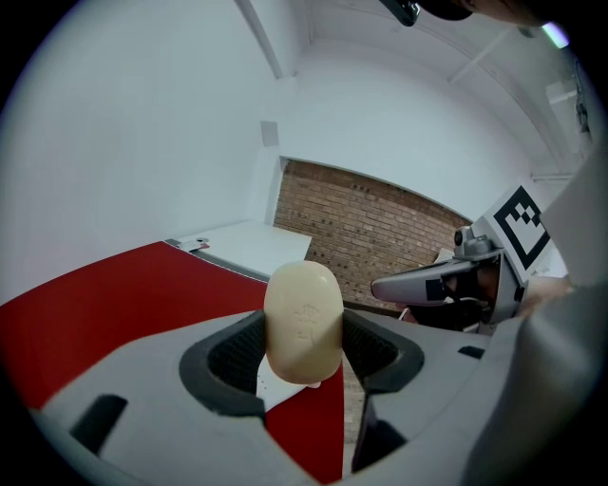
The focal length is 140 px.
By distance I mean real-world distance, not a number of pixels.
Prompt: Point x=225, y=159 is how far from point x=408, y=125?
Response: 167.4 centimetres

Prompt: How much distance separates the camera from point x=356, y=289?
Response: 161.9 centimetres

Prompt: What's the distance to point x=260, y=133 from the camera position?
Response: 104.1 centimetres

